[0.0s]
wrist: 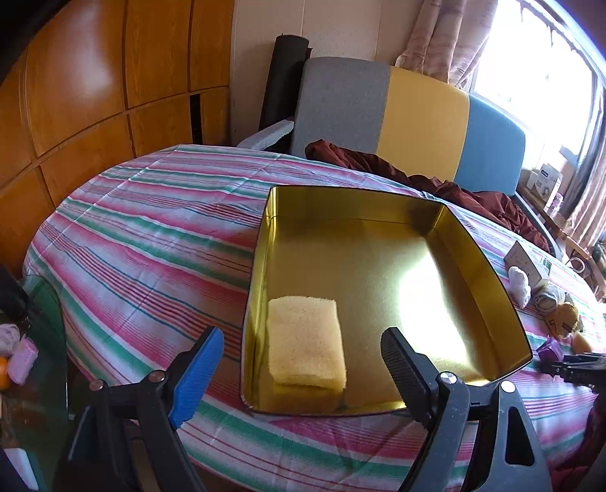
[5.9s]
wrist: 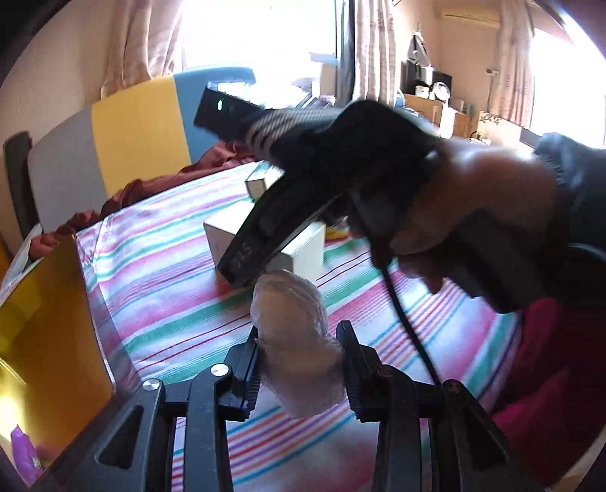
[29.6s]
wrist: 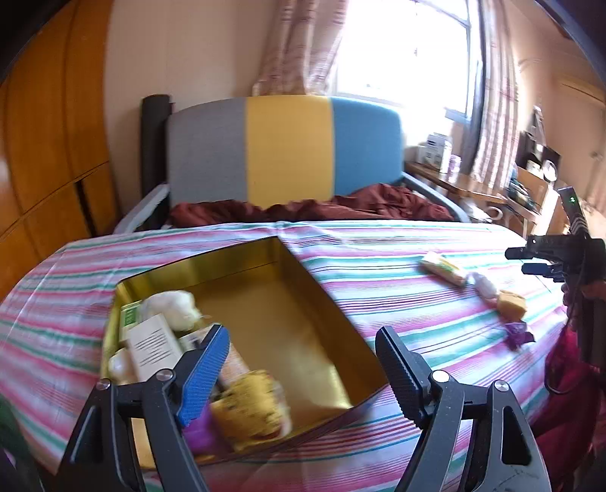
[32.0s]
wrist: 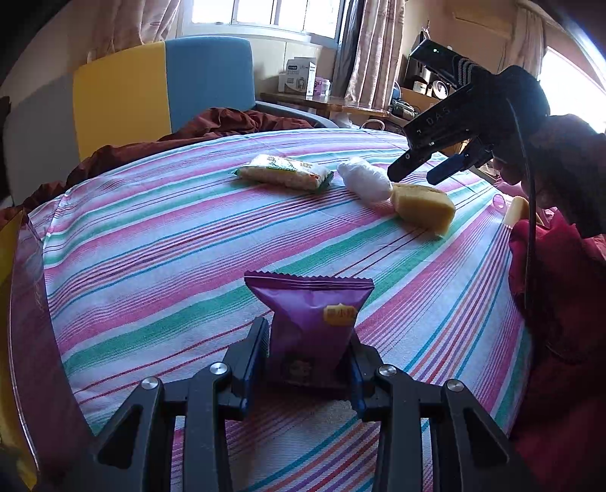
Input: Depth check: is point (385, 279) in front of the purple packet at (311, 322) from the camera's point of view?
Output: no
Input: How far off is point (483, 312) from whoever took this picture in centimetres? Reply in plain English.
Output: The distance from the camera to point (483, 312) is 14.4 centimeters.
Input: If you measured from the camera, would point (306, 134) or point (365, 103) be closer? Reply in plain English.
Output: Between point (306, 134) and point (365, 103), the lens is nearest to point (306, 134).
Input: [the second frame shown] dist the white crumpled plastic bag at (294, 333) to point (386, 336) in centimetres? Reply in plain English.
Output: Point (386, 336) lies at a distance from the white crumpled plastic bag at (294, 333) of about 9.7 centimeters.
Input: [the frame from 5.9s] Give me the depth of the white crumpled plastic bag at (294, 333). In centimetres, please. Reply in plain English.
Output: The distance from the camera to the white crumpled plastic bag at (294, 333) comes out to 9.1 centimeters.
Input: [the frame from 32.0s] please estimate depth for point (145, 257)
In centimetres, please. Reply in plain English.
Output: The photo places point (145, 257) at a depth of 14.6 centimeters.
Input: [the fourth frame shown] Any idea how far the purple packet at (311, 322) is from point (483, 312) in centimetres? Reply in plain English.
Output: The vector from the purple packet at (311, 322) to point (483, 312) has a length of 15.7 centimeters.
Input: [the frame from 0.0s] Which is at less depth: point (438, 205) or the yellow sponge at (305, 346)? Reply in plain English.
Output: Depth-wise, of point (438, 205) and the yellow sponge at (305, 346), the nearer is the yellow sponge at (305, 346).
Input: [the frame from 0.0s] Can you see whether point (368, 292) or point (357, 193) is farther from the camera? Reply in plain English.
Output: Of point (368, 292) and point (357, 193), the one farther from the camera is point (357, 193).
